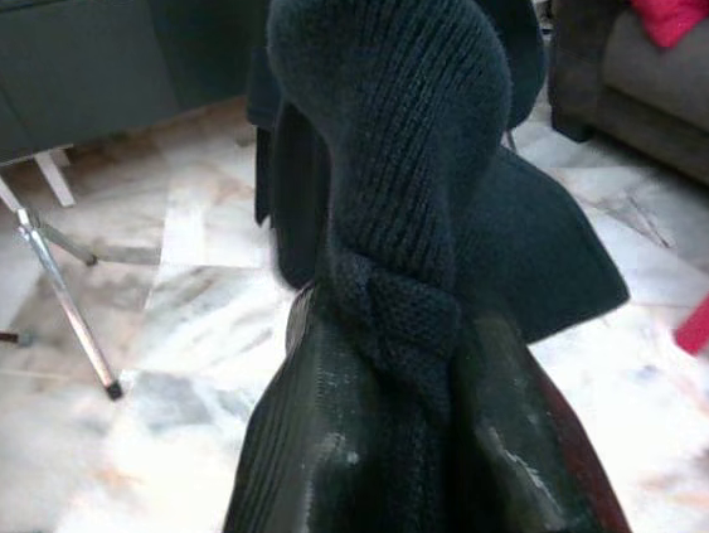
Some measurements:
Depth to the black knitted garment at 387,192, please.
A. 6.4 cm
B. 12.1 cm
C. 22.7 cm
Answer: A
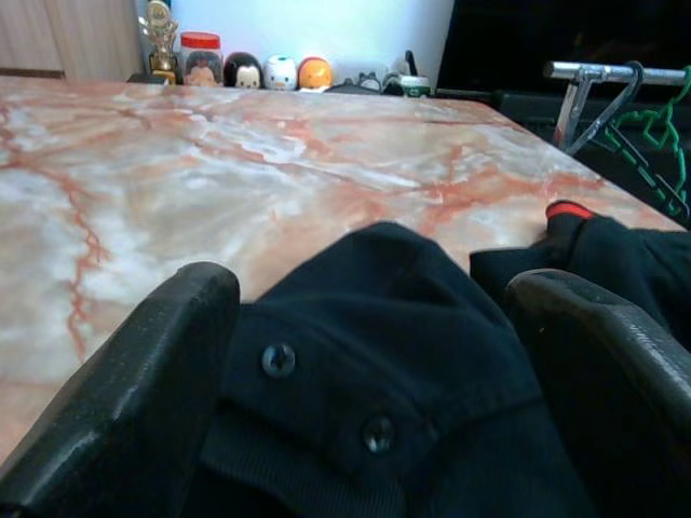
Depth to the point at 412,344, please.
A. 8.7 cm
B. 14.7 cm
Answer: B
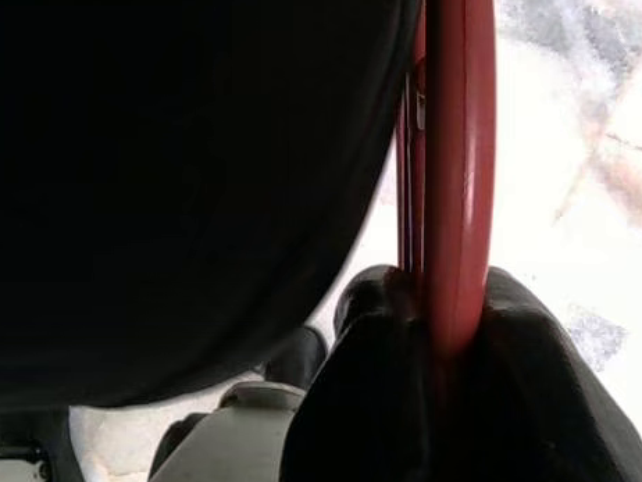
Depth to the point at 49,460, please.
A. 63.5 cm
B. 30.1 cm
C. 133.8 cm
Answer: A
